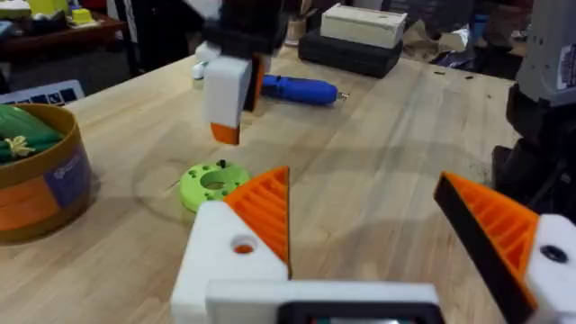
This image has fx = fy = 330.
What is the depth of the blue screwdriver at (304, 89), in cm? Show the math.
Physical size ≈ 4.5 cm
Endpoints: (303, 103), (306, 79)
Size in the image = √((306 - 303)² + (103 - 79)²) = 24 px
Depth = focal length · physical size / size in the image = 330 · 4.5 / 24 = 61.9 cm
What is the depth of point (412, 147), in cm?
53.8
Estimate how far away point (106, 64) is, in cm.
308.0
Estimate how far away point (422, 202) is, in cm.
42.9
